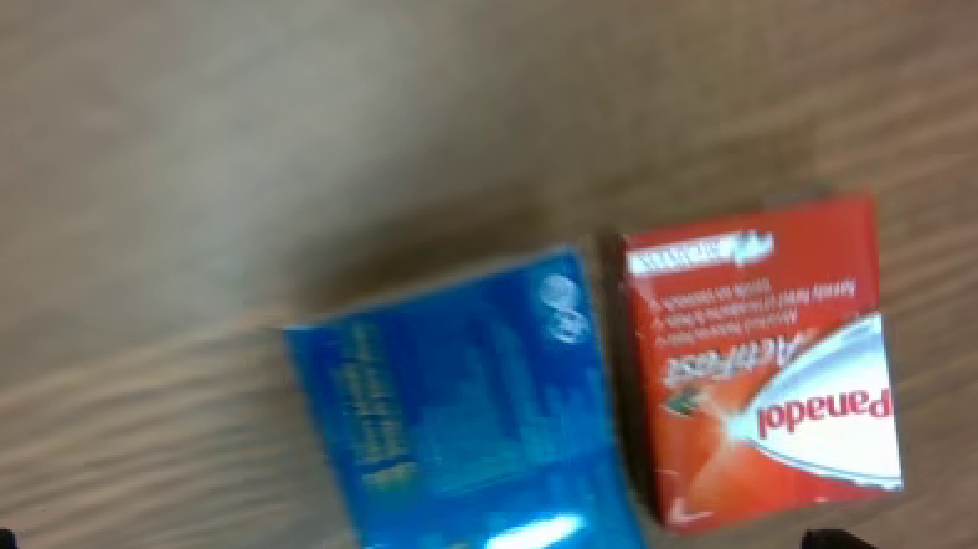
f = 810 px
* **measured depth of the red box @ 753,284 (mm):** 215
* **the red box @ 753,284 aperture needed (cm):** 6.8
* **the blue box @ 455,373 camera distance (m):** 0.214
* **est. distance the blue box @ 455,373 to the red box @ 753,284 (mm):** 83
